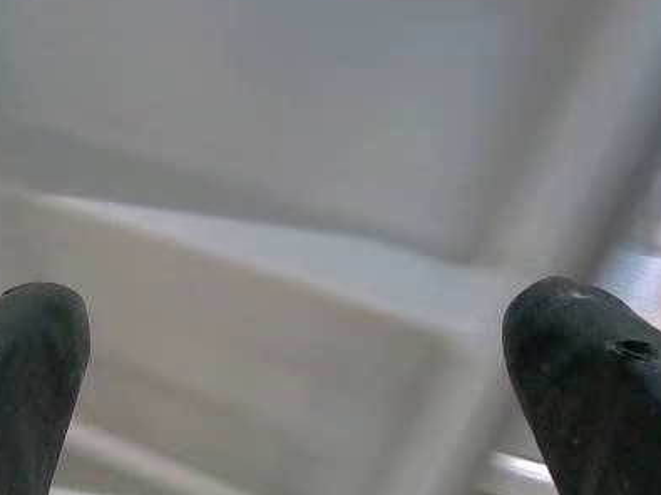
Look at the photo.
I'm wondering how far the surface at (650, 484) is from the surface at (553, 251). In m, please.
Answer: 0.267 m
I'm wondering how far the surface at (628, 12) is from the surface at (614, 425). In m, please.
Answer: 0.221 m
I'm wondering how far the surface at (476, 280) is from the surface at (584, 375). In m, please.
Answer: 0.279 m
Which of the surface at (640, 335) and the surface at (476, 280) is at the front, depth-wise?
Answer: the surface at (640, 335)
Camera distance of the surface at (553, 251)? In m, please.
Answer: 0.329 m
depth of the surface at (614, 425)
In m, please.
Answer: 0.078 m
